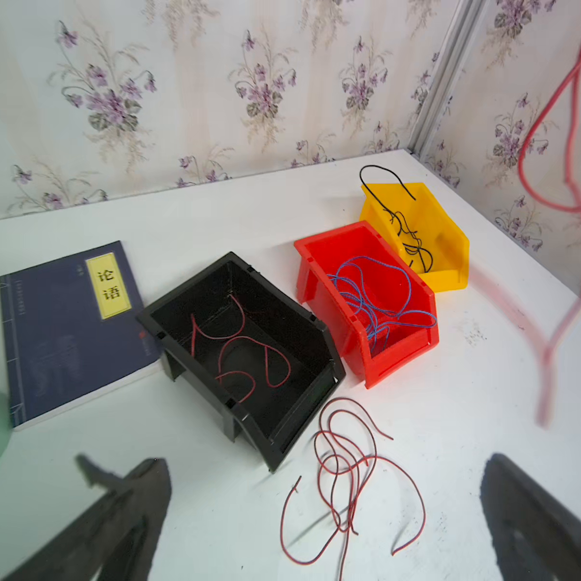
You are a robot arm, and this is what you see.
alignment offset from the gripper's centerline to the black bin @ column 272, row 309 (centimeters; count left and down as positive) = 6.0, 9.9
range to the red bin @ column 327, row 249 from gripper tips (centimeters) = 35.6
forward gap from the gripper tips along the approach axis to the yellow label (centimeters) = 26.8
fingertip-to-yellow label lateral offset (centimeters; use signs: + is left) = 24.6
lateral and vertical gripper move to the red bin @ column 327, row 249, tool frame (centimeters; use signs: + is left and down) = -0.2, 6.8
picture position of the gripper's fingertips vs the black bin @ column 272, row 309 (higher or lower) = lower
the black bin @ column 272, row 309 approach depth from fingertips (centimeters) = 25.3
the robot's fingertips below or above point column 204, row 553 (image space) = above
